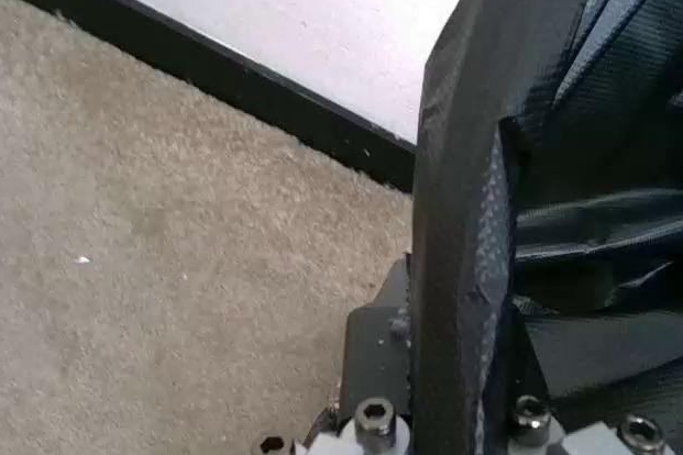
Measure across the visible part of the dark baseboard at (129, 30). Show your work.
Actual span ≈ 5.1 cm
Edges: (120, 48), (142, 6)
Span in the image = sqrt((142 - 120)^2 + (48 - 6)^2) = 47 px
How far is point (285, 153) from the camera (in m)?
0.605
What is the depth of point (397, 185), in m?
0.637
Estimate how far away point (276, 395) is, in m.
0.482
